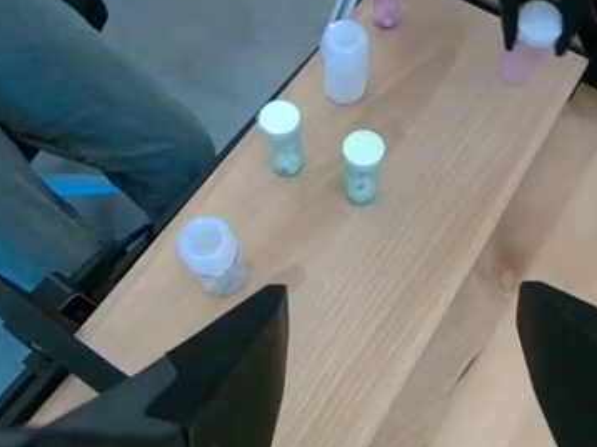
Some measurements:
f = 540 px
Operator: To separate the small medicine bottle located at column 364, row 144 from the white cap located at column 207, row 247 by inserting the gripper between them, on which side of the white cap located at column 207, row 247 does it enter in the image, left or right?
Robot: right
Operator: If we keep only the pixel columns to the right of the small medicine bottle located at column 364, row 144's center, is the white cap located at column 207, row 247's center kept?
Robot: no
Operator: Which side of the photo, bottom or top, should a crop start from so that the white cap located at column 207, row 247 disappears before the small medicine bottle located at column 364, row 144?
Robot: bottom
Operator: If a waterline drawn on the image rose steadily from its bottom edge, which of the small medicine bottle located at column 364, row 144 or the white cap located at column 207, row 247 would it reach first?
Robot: the white cap
